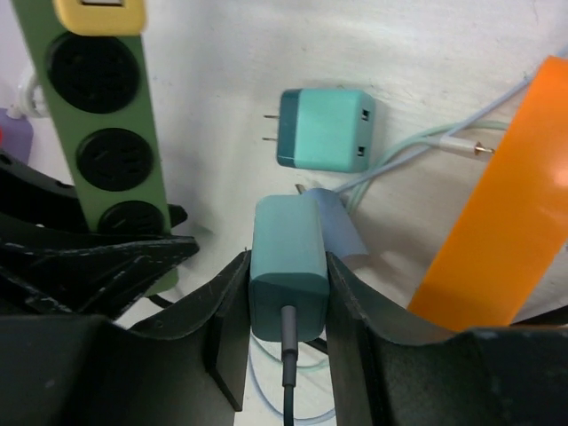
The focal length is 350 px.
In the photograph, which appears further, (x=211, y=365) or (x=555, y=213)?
(x=555, y=213)

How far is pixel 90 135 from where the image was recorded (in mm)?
169

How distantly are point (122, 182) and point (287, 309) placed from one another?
0.124 m

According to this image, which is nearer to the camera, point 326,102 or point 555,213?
point 555,213

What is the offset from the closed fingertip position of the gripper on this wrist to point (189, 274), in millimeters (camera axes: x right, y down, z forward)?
(-80, 27, 131)

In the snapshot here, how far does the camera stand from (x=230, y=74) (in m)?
0.231

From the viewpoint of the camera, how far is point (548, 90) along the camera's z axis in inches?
4.19

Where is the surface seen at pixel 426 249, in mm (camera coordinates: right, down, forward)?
(70, 16, 180)

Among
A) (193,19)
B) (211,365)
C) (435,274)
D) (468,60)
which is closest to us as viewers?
(211,365)

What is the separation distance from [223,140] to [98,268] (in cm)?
11.3

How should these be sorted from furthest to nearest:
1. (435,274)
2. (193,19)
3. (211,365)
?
(193,19) > (435,274) > (211,365)

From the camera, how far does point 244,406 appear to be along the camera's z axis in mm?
268

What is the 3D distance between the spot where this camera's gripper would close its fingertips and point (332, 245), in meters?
0.027

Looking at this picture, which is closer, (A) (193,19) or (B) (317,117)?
(B) (317,117)

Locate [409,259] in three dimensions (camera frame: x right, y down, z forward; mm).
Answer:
(63, 22, 186)

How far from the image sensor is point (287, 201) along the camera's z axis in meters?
0.146

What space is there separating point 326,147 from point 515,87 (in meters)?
0.086

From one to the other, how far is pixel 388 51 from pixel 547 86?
8.7 centimetres

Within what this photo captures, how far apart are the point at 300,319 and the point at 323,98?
0.351 ft

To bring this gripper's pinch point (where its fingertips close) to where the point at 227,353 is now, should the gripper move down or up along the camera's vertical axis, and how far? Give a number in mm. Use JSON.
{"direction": "down", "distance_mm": 18}

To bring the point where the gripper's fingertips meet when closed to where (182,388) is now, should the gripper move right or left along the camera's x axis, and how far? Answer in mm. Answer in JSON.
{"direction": "left", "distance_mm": 18}

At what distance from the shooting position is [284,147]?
0.610ft

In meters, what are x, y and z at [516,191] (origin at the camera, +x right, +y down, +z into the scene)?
(0.073, -0.009, 0.112)

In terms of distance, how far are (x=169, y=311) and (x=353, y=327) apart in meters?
0.044

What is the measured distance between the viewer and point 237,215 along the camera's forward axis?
9.62 inches

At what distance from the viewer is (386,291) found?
0.640 ft

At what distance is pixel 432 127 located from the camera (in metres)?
0.170
